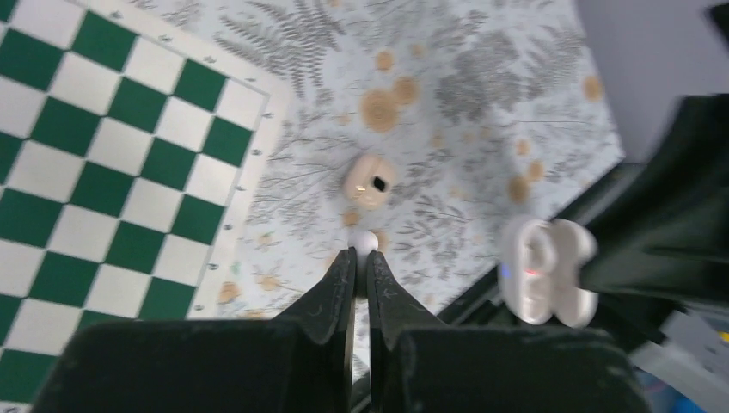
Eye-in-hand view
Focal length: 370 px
**At what distance from the camera does the point at [180, 162] appear?**
around 12.4 in

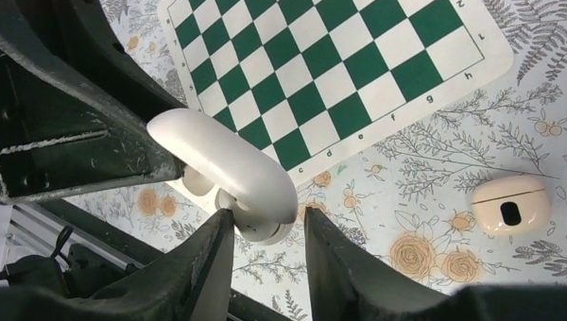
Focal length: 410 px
**At what distance from the camera does the point at [537, 59] appear?**
around 13.5 in

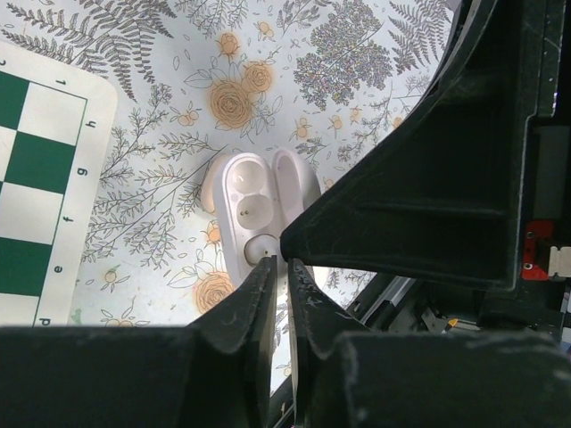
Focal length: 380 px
**At what distance from the camera does the point at [105, 214] appear?**
around 11.5 in

